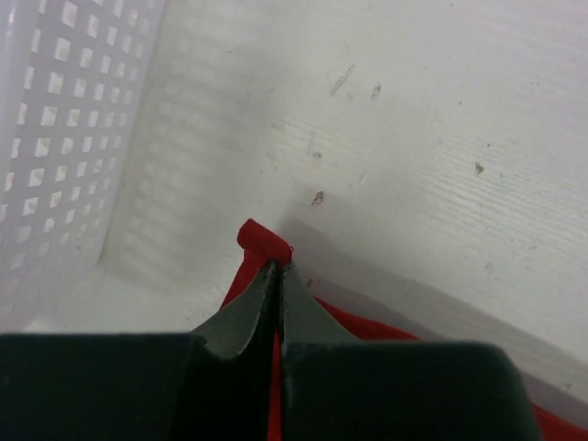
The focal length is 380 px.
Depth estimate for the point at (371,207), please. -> 17.4 cm
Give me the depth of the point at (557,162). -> 15.2 cm
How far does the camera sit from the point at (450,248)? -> 16.7 cm
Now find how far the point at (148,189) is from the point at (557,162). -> 19.0 cm
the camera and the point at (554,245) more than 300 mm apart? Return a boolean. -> False
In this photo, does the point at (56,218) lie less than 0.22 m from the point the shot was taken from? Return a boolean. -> True
